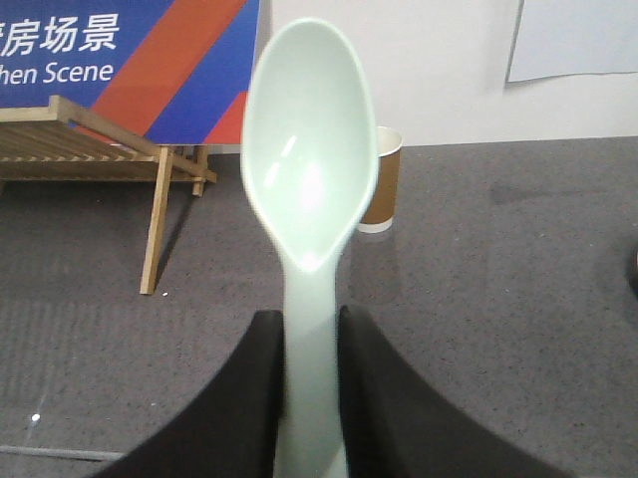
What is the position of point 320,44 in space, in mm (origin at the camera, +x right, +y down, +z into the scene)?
(4, -53, 149)

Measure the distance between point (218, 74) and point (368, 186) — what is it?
58.9 centimetres

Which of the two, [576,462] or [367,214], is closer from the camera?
[576,462]

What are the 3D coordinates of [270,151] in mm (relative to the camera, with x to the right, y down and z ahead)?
(-10, -18, 135)

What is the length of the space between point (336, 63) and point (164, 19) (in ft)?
2.124

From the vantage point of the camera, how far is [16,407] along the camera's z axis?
20.41 inches

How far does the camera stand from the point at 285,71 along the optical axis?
14.5cm

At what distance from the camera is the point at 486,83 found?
0.819m

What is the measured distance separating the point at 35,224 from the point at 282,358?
33.01 inches

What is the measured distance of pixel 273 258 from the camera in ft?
2.201

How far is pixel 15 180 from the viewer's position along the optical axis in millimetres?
957

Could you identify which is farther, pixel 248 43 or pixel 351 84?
pixel 248 43

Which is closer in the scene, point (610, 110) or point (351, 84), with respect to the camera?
point (351, 84)

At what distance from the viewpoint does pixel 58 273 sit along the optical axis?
0.699m

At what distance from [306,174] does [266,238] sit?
0.586 metres

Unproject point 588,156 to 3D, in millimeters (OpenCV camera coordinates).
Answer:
(457, -99, 802)

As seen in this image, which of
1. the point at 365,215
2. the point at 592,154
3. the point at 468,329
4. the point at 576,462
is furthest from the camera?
the point at 592,154

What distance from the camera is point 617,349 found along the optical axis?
0.495 meters

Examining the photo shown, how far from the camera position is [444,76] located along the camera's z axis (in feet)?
2.689

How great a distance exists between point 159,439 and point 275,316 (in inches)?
1.81

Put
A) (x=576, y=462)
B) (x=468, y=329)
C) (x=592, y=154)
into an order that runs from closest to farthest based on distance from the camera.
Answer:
1. (x=576, y=462)
2. (x=468, y=329)
3. (x=592, y=154)

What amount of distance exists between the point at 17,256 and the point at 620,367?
0.790 m

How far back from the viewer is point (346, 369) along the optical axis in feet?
0.331
